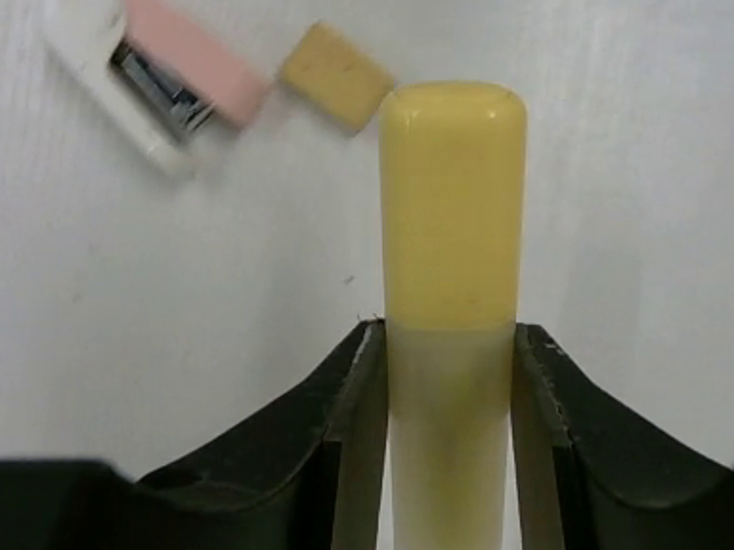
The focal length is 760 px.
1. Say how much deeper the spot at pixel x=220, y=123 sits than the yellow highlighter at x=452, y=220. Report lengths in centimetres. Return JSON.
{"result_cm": 13.2}
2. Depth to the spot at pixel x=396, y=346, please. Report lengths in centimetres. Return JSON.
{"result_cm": 13.5}
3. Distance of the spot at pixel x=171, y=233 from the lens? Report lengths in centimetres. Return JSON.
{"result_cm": 25.6}
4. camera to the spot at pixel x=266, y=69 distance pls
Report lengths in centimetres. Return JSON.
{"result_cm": 24.9}
